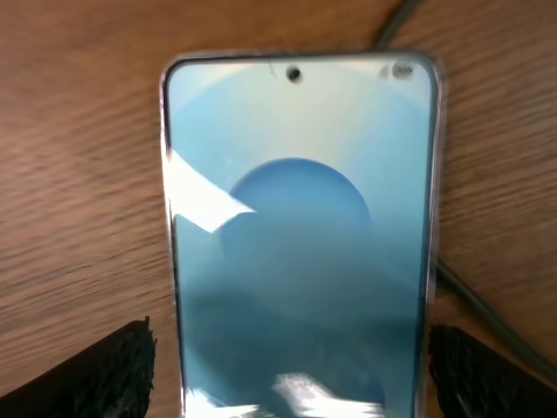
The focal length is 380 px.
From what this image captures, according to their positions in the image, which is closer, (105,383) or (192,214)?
(105,383)

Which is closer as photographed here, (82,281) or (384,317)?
(384,317)

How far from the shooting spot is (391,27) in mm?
100

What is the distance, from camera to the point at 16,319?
4.85 inches

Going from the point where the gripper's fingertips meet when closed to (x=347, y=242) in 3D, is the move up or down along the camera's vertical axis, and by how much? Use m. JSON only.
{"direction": "up", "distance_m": 0.026}

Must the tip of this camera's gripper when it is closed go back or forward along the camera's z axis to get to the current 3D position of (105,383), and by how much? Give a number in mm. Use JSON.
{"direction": "back", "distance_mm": 19}

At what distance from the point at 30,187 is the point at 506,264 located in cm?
14.4

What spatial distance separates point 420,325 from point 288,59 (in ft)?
0.247

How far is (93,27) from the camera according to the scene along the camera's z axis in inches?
4.19

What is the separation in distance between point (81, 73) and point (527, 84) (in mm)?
125

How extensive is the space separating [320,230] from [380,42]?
5.4 cm

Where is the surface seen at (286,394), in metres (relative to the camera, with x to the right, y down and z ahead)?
(0.002, 0.051, 0.103)

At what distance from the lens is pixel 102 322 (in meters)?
0.121

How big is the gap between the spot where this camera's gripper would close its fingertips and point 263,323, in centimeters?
1.0

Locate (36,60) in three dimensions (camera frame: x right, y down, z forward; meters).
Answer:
(-0.068, -0.042, 0.109)

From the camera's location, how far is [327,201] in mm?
93

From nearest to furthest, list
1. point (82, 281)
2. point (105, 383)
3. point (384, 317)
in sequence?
point (105, 383) < point (384, 317) < point (82, 281)

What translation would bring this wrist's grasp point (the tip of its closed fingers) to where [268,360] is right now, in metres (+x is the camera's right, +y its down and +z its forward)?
(-0.007, 0.007, 0.006)

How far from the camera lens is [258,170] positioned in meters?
0.094

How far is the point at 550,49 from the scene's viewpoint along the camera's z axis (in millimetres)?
99

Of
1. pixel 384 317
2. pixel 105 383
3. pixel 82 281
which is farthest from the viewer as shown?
pixel 82 281

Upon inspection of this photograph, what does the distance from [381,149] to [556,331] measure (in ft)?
0.275

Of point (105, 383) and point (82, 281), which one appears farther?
point (82, 281)

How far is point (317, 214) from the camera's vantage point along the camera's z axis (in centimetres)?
9.4

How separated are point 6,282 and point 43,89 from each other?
0.061 metres

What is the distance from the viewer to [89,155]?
0.369ft

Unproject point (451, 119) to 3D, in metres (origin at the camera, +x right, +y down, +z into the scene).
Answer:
(0.049, -0.025, 0.103)
